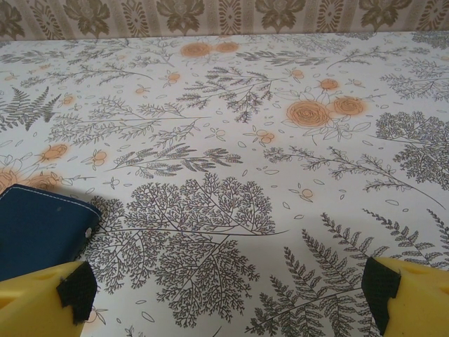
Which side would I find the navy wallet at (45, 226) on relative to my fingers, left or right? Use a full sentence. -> Horizontally, the navy wallet at (45, 226) is offset from the gripper to the left.
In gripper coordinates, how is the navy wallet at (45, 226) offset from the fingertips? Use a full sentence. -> The hand-frame displacement from the fingertips to the navy wallet at (45, 226) is 4.6 in left, 1.4 in down and 2.9 in forward.
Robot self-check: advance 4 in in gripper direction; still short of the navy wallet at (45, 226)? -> No
